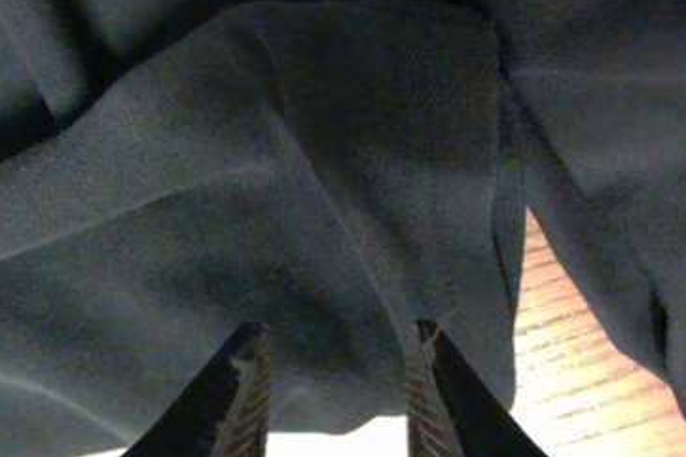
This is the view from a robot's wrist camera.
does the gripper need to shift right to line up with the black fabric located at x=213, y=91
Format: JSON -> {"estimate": false}
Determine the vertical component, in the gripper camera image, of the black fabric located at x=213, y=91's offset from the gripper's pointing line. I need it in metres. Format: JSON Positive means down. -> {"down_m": -0.03}
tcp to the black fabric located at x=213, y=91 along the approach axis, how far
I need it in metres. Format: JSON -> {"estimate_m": 0.04}
